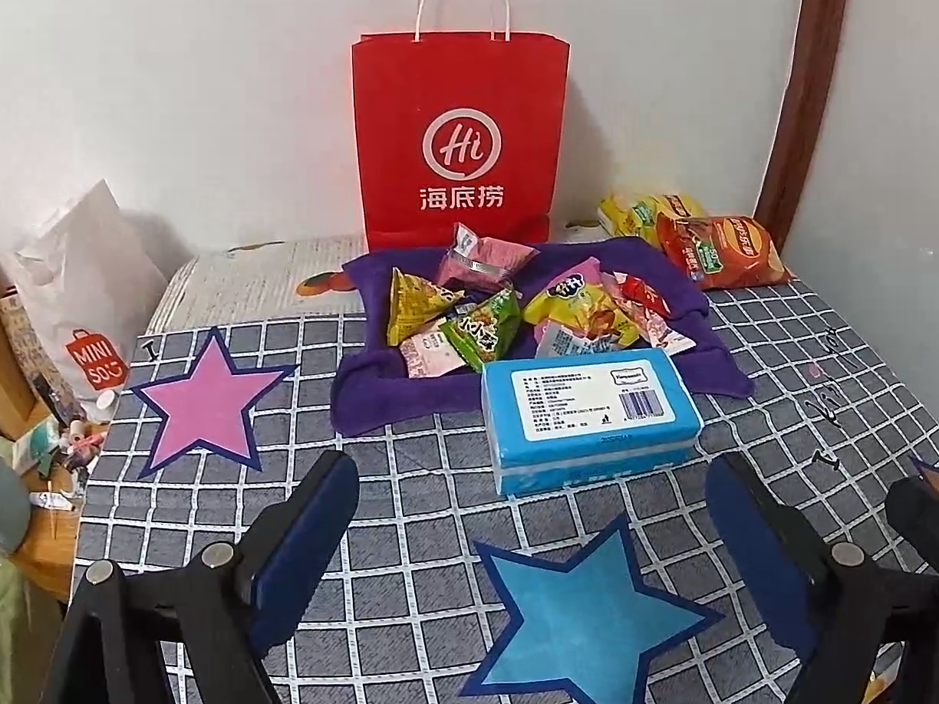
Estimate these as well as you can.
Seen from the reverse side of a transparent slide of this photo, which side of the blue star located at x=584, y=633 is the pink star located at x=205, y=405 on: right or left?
right
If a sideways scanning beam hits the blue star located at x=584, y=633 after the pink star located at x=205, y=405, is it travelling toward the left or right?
right
